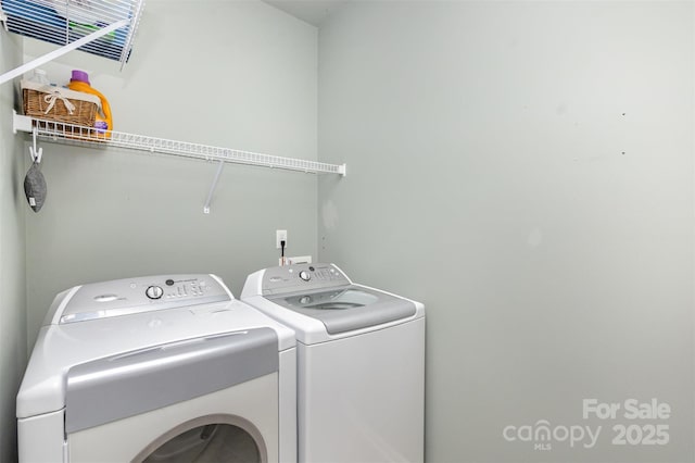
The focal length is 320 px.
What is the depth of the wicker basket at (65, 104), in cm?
114.4
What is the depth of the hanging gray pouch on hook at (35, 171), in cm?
110.9
